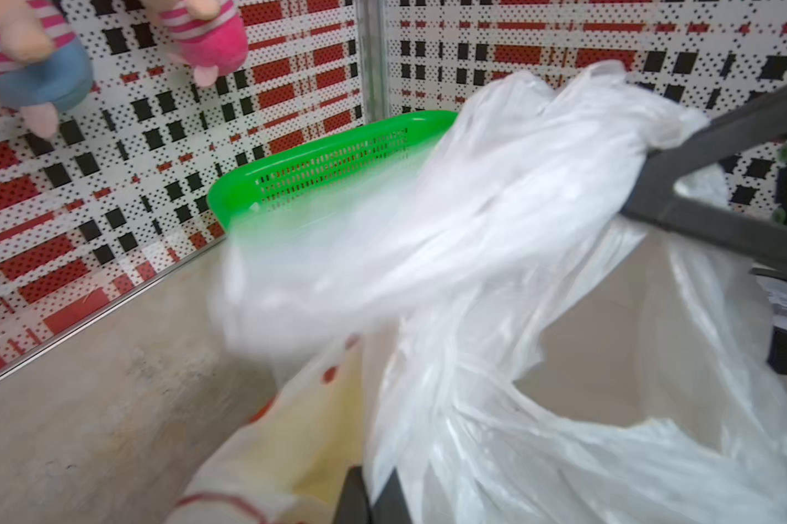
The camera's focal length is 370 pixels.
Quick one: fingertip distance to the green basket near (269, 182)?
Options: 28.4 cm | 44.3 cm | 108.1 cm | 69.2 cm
44.3 cm
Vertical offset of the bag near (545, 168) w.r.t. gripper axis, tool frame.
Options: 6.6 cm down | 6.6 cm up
6.6 cm up
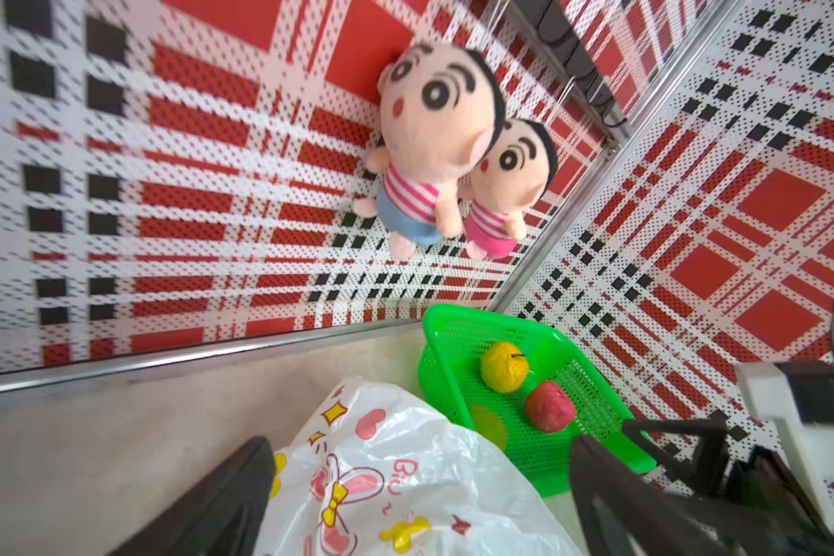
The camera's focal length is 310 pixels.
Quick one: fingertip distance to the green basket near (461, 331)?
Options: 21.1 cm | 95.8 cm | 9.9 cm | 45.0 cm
45.0 cm
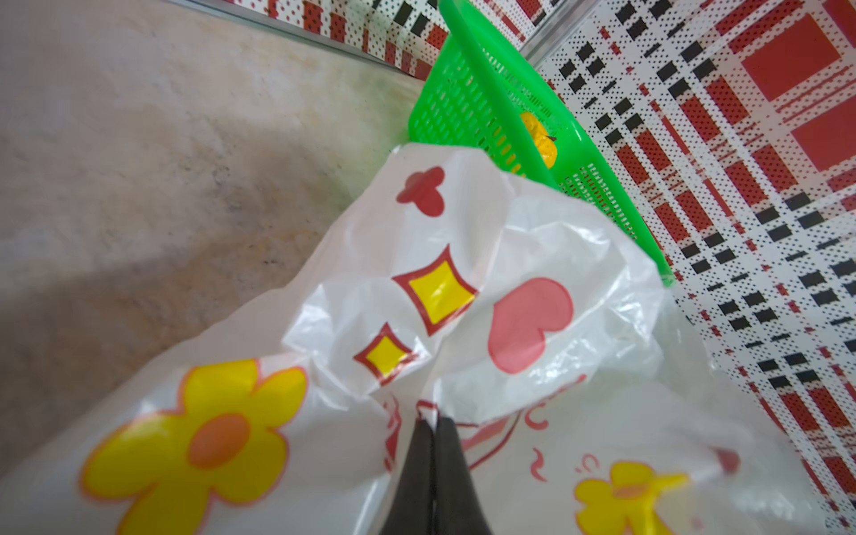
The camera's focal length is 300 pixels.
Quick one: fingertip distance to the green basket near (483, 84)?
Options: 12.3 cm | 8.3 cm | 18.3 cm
18.3 cm
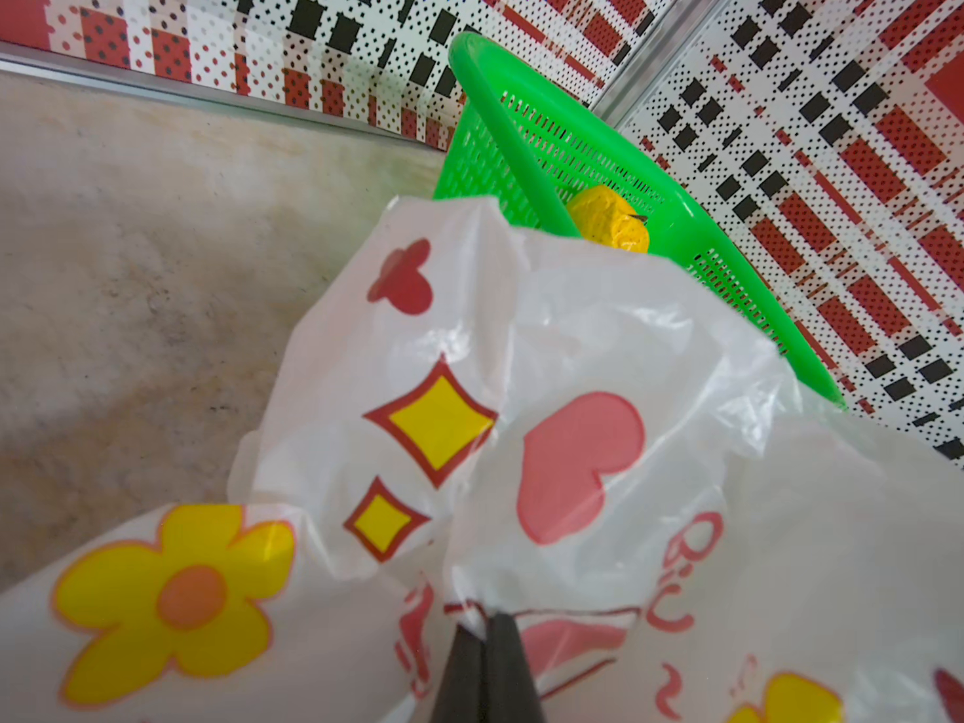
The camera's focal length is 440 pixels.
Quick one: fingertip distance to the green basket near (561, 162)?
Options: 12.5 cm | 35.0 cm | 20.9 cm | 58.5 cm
35.0 cm
